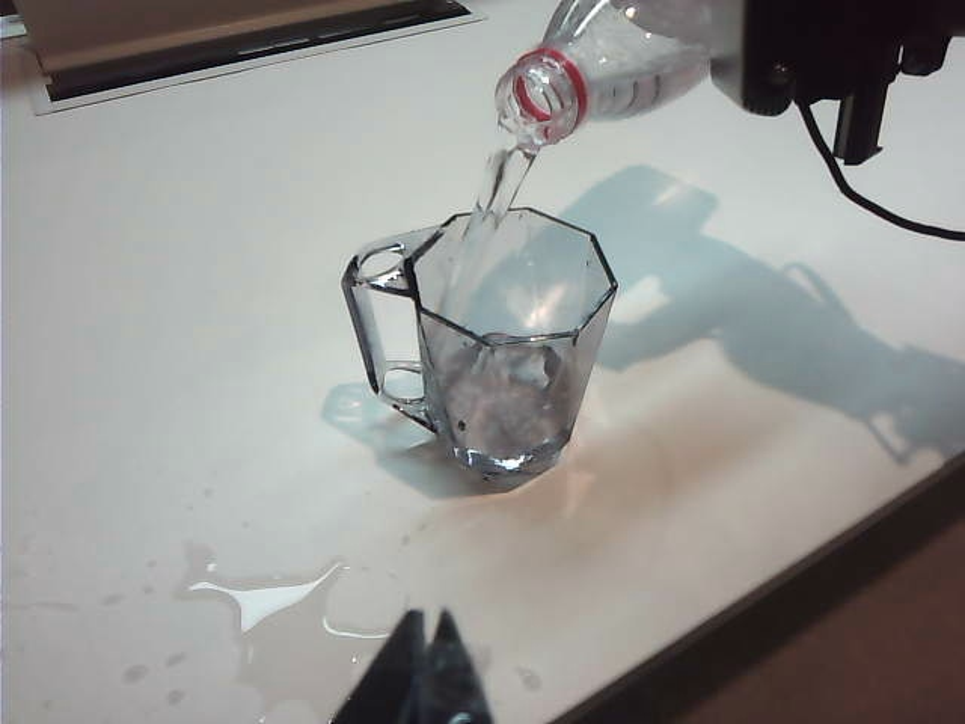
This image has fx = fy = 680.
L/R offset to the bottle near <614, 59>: 51 millimeters to the right
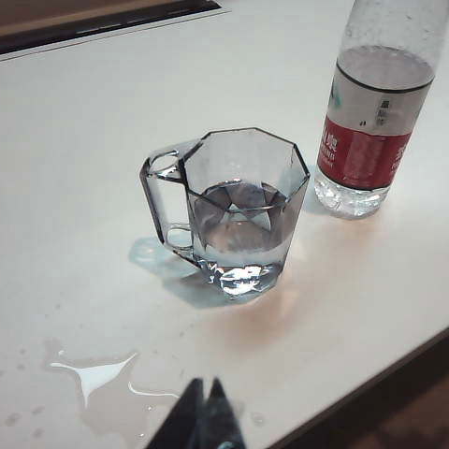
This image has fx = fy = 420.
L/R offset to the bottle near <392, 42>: 103 millimeters to the right
